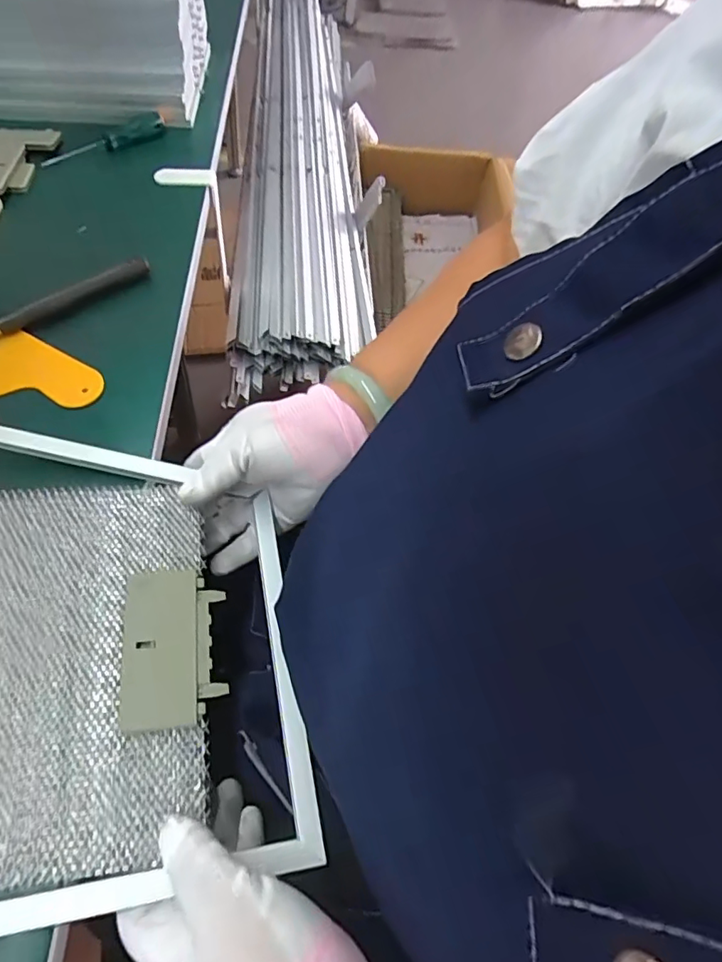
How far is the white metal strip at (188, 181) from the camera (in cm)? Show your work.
Endpoints: (155, 171), (230, 288)
Physical size ≈ 15.4 cm
Size in pixels = √((230 - 155)² + (288 - 171)²) = 139 px
Focal length ≈ 540 px
Distance from the camera = focal length × physical size / size in pixels = 540 × 15.4 / 139 = 59.8 cm
